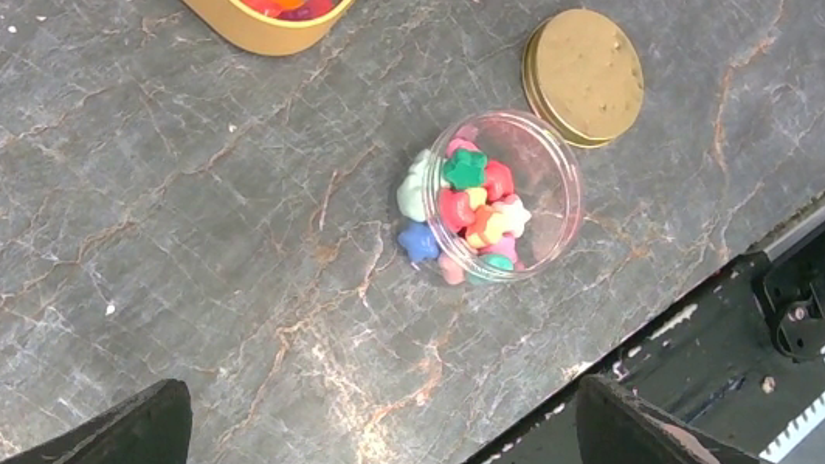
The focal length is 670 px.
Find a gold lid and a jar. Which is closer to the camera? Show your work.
Gold lid: at (582, 67), depth: about 40.4 cm
Jar: at (512, 137), depth: about 35.2 cm
Depths: 35.2 < 40.4
Answer: jar
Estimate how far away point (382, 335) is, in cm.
35.4
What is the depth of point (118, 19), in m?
0.315
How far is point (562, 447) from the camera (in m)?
0.391
